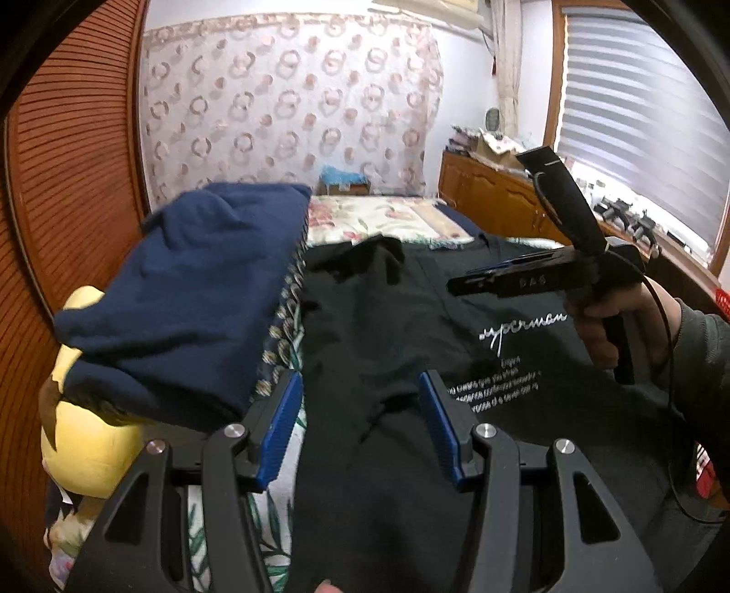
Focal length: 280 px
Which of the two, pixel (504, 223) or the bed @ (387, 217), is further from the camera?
pixel (504, 223)

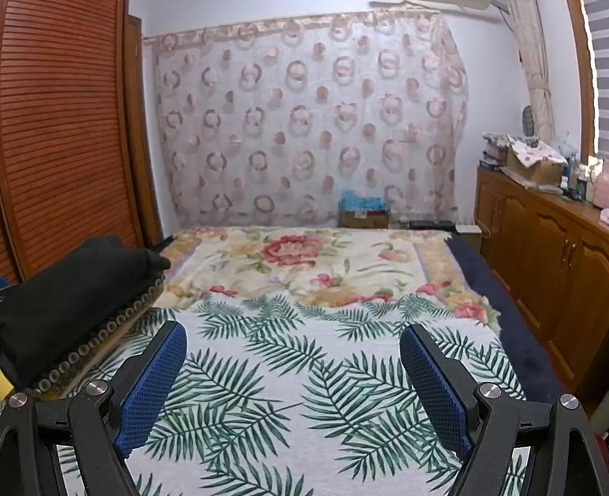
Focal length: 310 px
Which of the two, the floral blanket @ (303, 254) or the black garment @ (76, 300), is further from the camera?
the floral blanket

